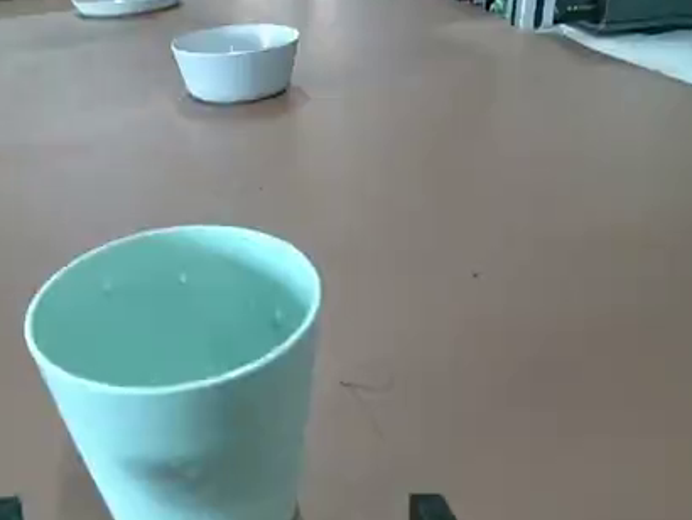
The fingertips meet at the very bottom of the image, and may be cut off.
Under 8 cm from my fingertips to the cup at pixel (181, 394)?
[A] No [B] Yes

B

